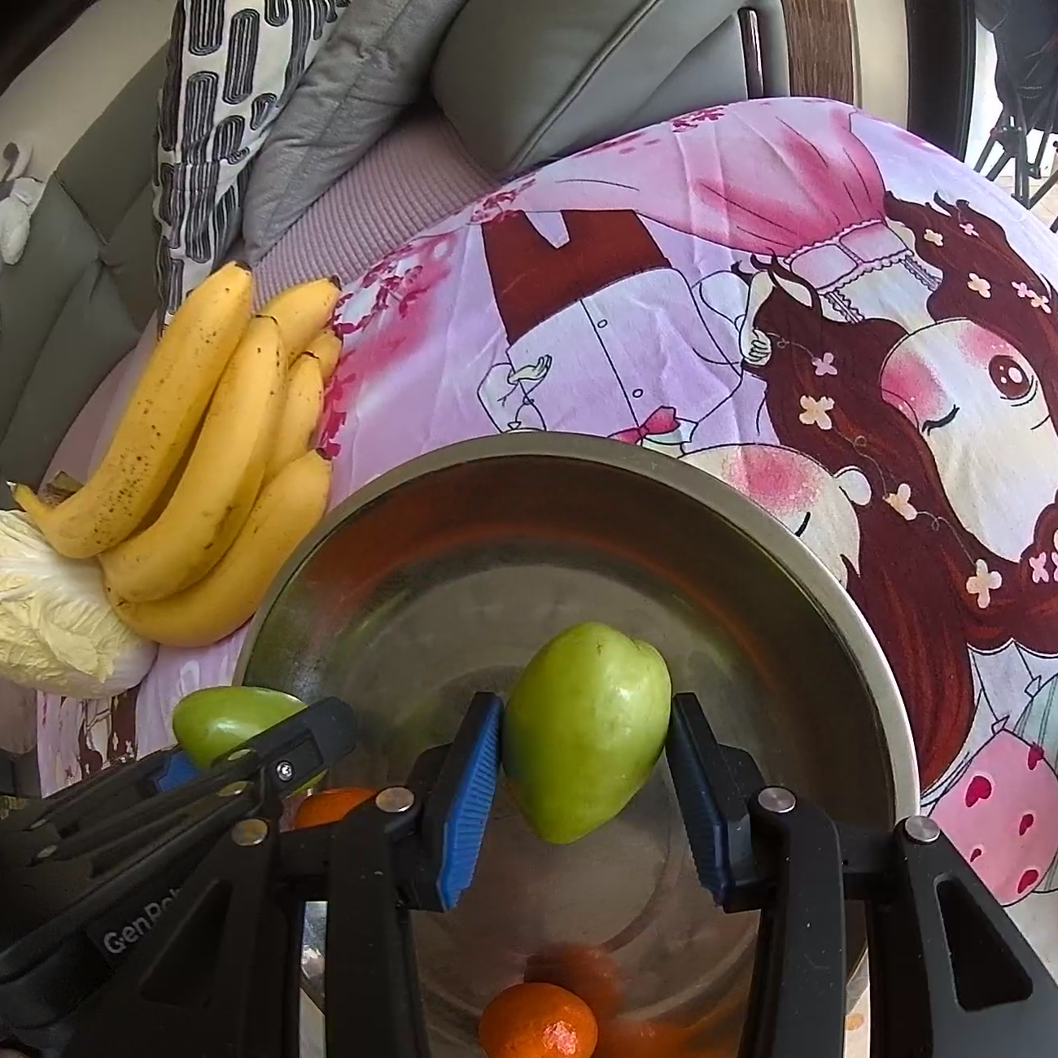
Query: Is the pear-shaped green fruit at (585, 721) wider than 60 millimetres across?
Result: nope
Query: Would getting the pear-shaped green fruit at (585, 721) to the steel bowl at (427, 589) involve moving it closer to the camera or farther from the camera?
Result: farther
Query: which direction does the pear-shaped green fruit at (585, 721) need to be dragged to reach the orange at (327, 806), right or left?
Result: left
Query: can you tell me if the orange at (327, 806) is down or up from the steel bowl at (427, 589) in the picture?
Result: down
